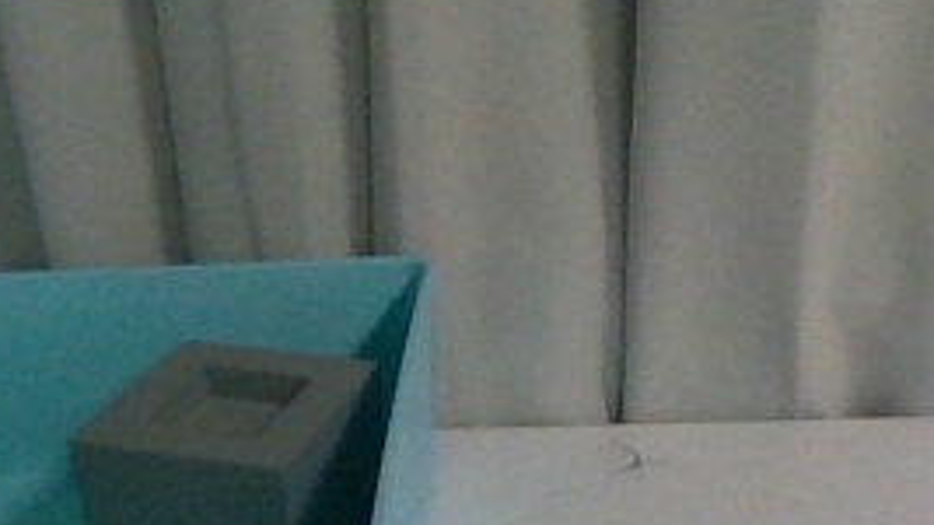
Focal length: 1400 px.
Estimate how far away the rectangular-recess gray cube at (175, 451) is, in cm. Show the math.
Actual size ≈ 9.7 cm
Edge pixels: (75, 451), (337, 451)
Size in pixels = 337 - 75 = 262 px
Distance = focal length * actual size / size in pixels = 1400 * 9.7 / 262 = 51.8 cm
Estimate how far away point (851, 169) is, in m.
0.625
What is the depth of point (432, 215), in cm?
62.4
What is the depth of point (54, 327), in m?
0.627
